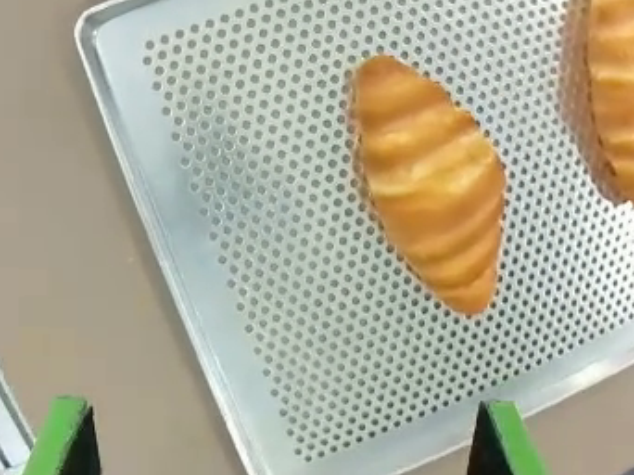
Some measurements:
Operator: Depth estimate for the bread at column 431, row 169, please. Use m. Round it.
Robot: 0.32
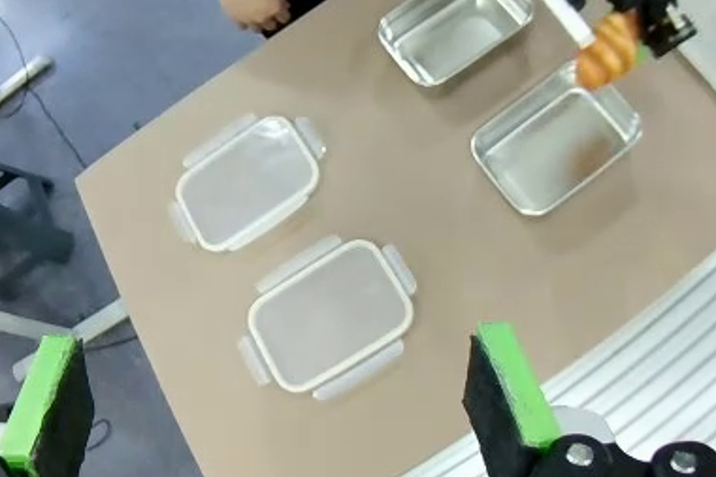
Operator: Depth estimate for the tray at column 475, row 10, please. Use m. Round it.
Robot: 0.89
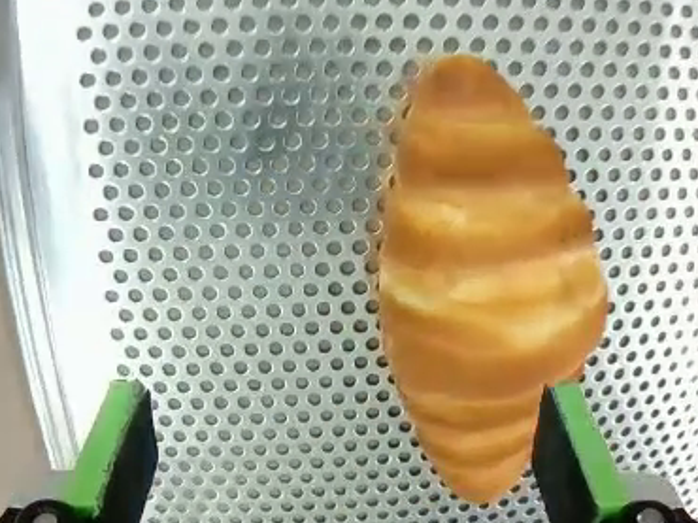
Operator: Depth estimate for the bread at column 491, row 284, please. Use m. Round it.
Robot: 0.17
